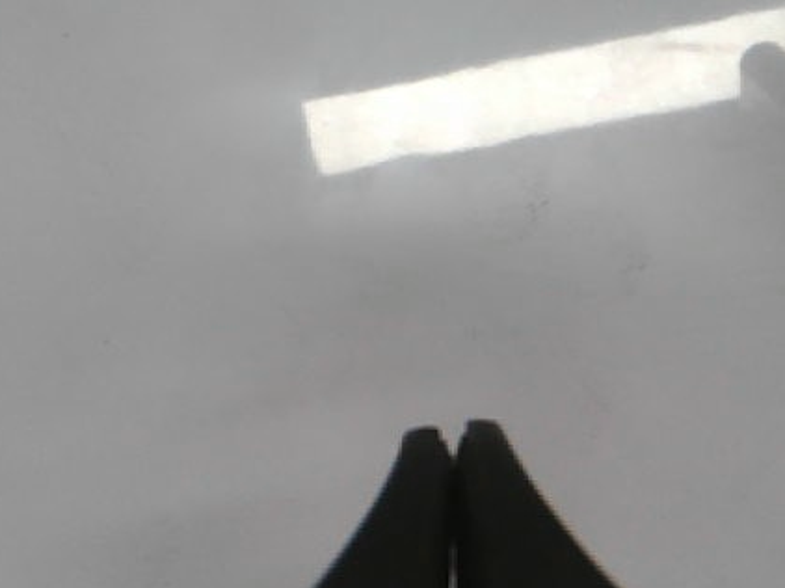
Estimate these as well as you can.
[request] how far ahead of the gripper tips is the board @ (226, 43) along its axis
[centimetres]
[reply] 14.0 centimetres
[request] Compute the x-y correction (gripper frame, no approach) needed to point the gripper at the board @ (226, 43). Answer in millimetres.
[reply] Left by 58 millimetres, up by 37 millimetres
